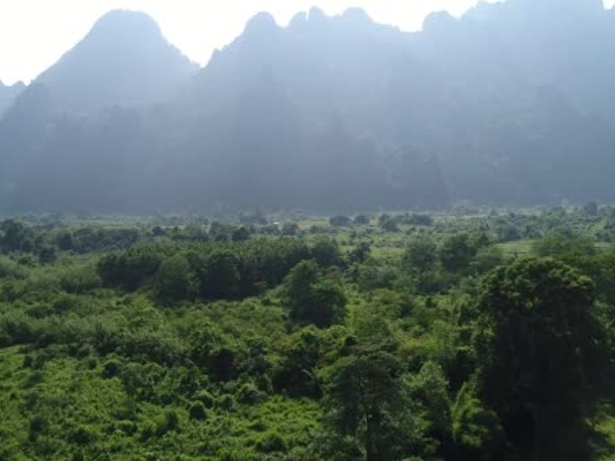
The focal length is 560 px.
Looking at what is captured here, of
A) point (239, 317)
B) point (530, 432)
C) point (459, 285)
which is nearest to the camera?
point (530, 432)

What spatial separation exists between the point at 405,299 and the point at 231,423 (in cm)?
2063

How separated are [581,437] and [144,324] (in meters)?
26.7

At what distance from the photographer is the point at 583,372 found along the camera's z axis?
2539cm

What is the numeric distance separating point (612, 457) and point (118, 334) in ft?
90.7

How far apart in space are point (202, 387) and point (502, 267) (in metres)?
16.9

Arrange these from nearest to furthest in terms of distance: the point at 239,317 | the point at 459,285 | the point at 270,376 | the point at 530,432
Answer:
the point at 530,432
the point at 270,376
the point at 239,317
the point at 459,285

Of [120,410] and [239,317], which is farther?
[239,317]

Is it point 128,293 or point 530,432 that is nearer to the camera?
point 530,432

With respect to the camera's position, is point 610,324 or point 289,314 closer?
point 610,324

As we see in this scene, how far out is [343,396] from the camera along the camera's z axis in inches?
753

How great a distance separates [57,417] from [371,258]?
158ft

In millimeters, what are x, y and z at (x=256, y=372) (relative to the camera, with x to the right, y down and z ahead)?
(-2832, 7943, 30951)

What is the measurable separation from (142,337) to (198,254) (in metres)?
21.8

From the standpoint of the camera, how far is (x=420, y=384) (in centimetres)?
2371

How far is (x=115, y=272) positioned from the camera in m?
56.0

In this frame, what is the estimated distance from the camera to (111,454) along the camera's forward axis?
2271 cm

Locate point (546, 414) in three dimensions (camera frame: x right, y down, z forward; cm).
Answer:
(1040, 802, 2471)

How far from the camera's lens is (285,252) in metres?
60.2

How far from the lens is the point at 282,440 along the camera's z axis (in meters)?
23.8

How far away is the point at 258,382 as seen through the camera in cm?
2999

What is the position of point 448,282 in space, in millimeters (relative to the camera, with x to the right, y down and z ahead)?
(13141, 4864, 52660)

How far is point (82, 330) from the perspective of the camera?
36.2m
